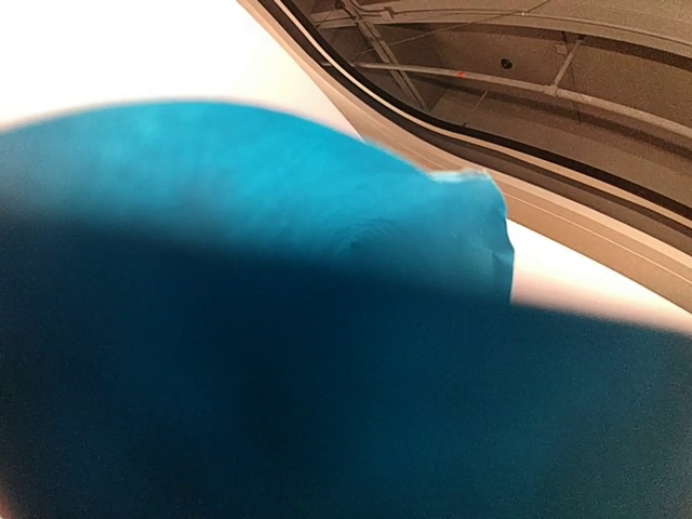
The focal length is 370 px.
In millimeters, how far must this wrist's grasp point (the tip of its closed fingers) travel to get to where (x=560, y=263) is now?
594

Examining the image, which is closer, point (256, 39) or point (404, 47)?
point (256, 39)

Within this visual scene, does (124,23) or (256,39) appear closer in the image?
(124,23)

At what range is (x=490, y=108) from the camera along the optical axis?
9.765 feet

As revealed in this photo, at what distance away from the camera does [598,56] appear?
1.810 m

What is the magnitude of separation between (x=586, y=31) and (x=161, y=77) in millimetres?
2029

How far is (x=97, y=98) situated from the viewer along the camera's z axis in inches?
17.90

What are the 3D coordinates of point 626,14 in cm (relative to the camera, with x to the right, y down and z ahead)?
(133.3, -117.4, 115.1)

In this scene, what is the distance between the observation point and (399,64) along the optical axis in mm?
2832

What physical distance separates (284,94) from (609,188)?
2.082 meters

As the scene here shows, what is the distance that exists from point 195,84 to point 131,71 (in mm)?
118

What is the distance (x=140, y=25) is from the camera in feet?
1.447

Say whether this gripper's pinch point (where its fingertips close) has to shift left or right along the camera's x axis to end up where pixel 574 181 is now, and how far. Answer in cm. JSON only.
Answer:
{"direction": "right", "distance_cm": 146.5}

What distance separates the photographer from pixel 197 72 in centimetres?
54.3

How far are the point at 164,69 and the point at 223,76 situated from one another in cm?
10.9

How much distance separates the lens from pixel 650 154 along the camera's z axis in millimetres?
2036

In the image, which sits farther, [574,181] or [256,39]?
[574,181]

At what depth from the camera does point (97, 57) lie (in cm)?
42.4

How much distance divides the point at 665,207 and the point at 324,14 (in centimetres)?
299.2

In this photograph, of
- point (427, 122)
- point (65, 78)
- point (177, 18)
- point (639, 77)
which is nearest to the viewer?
point (65, 78)

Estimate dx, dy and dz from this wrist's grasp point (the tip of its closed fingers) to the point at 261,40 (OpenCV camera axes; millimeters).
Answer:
(-168, -454, 492)

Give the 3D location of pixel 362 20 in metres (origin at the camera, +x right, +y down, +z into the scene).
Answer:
(0.093, -1.928, 2.564)

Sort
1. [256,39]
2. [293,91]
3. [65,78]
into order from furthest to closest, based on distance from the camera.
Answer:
[293,91], [256,39], [65,78]

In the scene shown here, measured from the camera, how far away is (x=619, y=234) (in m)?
2.009

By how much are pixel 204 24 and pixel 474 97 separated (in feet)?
10.438

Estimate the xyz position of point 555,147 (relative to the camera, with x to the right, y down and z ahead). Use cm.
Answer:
(160.7, -86.3, 250.5)
